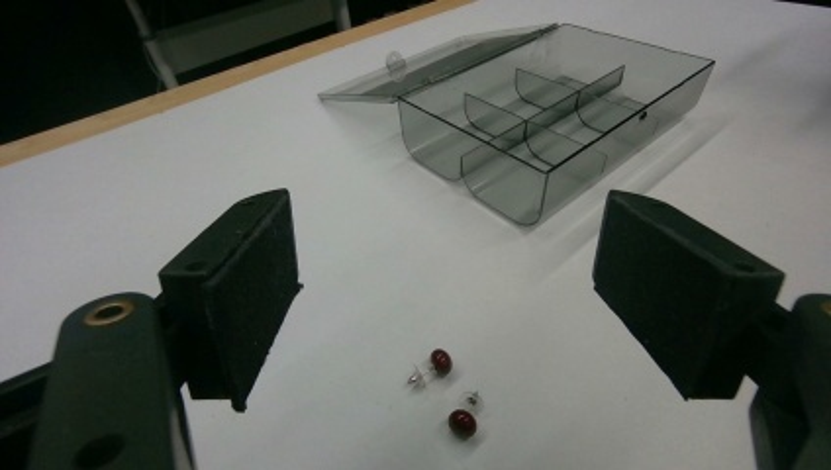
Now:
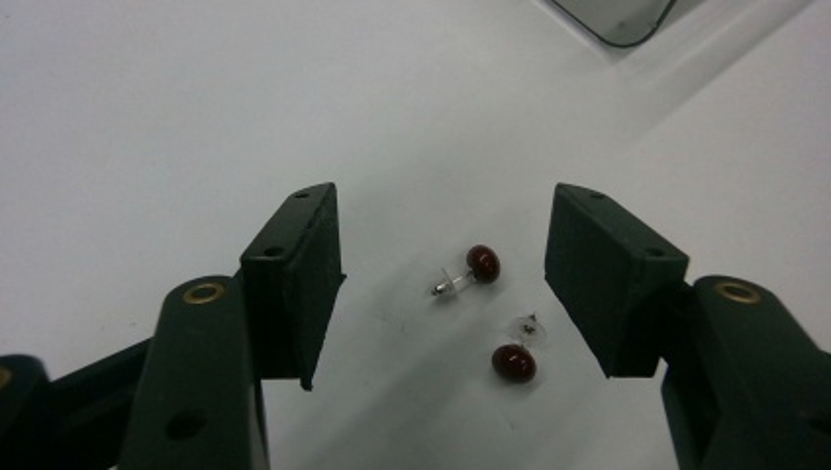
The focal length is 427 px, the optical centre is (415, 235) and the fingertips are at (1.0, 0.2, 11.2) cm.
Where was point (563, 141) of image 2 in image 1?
[494, 284]
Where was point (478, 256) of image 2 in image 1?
[436, 355]
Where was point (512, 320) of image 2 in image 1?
[461, 395]
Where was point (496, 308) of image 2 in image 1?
[452, 391]
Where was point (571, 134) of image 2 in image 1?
[499, 279]
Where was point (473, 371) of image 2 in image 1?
[436, 433]
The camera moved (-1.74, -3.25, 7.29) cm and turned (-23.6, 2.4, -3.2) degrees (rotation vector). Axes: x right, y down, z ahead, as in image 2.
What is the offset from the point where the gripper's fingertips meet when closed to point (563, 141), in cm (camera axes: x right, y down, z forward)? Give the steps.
In image 1: (494, 284)
Lens distortion: small
Corrected for the turn = (494, 284) rotated by (23.6, -2.4, 3.2) degrees = (480, 108)
Parallax in x = 480 - 563 = -83 px
Pixels from centre = 480 - 415 = 65 px
Depth = (focal length · move right - pixels from centre · move ahead) / parallax = (427 · (-1.74) - 65 · 7.29) / (-83) = (-742.98 - 473.85) / (-83) = -1216.83 / (-83) = 14.7 cm
Right of the camera = (x - centre x) · depth / focal length = (563 - 415) · 14.7 / 427 = 5.1 cm
Down from the camera = (y - centre y) · depth / focal length = (141 - 235) · 14.7 / 427 = -3.2 cm
Offset = (right, down, depth) - fingertips = (5.1, -3.2, 14.7) - (1.0, 0.2, 11.2) = (4.1, -3.4, 3.5) cm
Between the fingers? no
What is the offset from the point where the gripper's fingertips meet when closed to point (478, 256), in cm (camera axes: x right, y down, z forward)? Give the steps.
In image 1: (436, 355)
Lens distortion: small
Corrected for the turn = (436, 355) rotated by (23.6, -2.4, 3.2) degrees = (416, 176)
Parallax in y = 176 - 256 = -80 px
Pixels from centre = 176 - 235 = -59 px
Depth = (focal length · move down - pixels from centre · move ahead) / parallax = (427 · (-3.25) - (-59) · 7.29) / (-80) = (-1387.75 - (-430.11)) / (-80) = -957.64 / (-80) = 12.0 cm
Right of the camera = (x - centre x) · depth / focal length = (478 - 415) · 12.0 / 427 = 1.8 cm
Down from the camera = (y - centre y) · depth / focal length = (256 - 235) · 12.0 / 427 = 0.6 cm
Offset = (right, down, depth) - fingertips = (1.8, 0.6, 12.0) - (1.0, 0.2, 11.2) = (0.8, 0.4, 0.8) cm
Between the fingers? maybe
